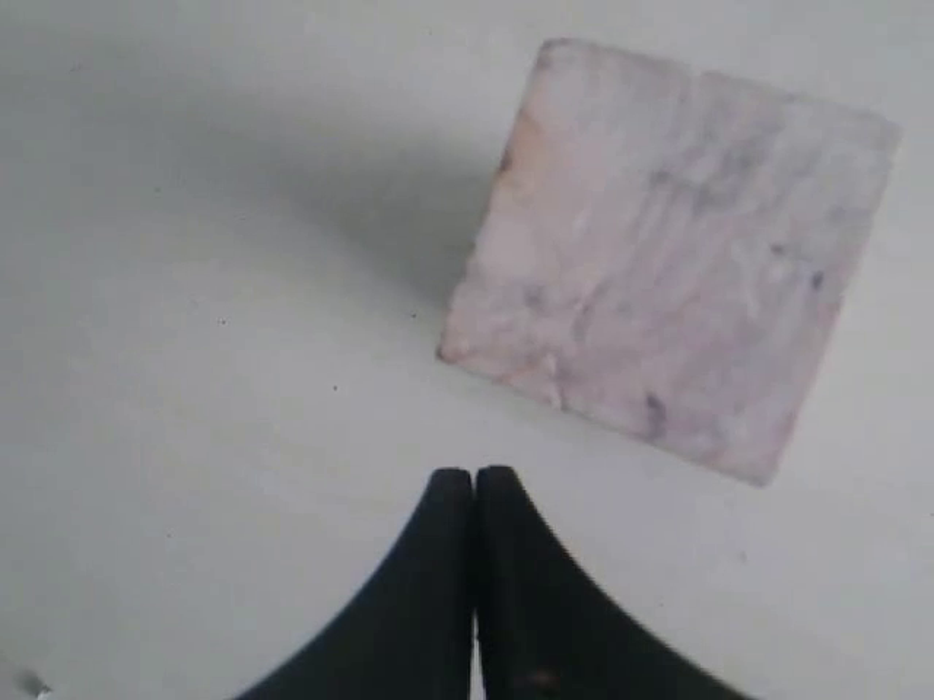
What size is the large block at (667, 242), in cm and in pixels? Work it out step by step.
True span ≈ 3.9 cm
Edges: (604, 423), (727, 76)
Span in the image = √((727 - 604)² + (423 - 76)²) = 368 px
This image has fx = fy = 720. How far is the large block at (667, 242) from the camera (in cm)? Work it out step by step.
Distance = focal length × true span / span in the image = 720 × 3.9 / 368 = 7.6 cm
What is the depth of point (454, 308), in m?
0.081
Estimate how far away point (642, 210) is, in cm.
7.7
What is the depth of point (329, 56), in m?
0.350
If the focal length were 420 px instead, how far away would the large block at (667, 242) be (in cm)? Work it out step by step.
Distance = focal length × true span / span in the image = 420 × 3.9 / 368 = 4.5 cm
